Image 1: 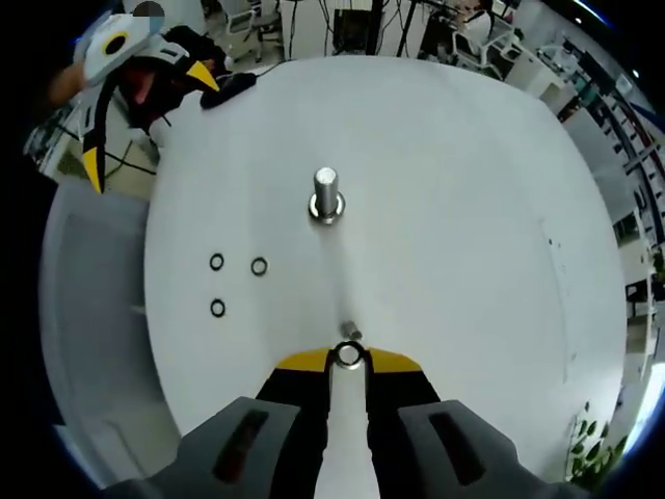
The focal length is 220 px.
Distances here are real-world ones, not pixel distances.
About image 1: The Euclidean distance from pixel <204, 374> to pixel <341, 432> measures 153 mm.
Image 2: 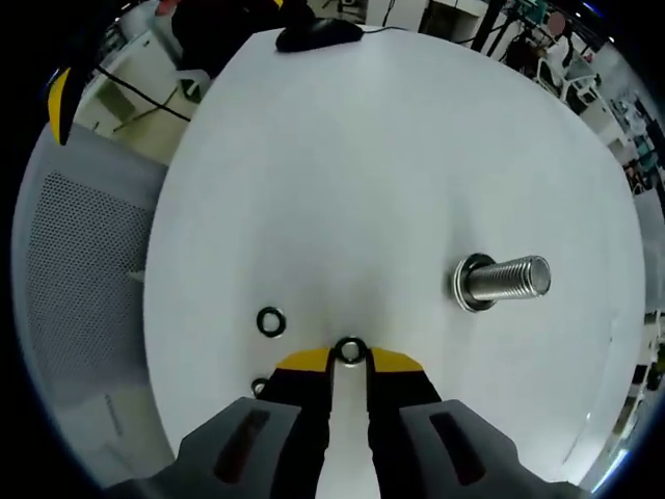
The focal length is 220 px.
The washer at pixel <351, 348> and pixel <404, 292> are 46 mm apart.
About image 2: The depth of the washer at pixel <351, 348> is 121 mm.
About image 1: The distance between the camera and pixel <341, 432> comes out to 165 mm.
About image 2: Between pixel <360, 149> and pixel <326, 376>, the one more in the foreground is pixel <326, 376>.
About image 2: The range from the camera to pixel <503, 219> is 137 mm.
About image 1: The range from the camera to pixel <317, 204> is 196 mm.
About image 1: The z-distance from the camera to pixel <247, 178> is 233 mm.
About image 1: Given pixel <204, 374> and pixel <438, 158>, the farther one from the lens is pixel <438, 158>.
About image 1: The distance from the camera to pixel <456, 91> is 313 mm.
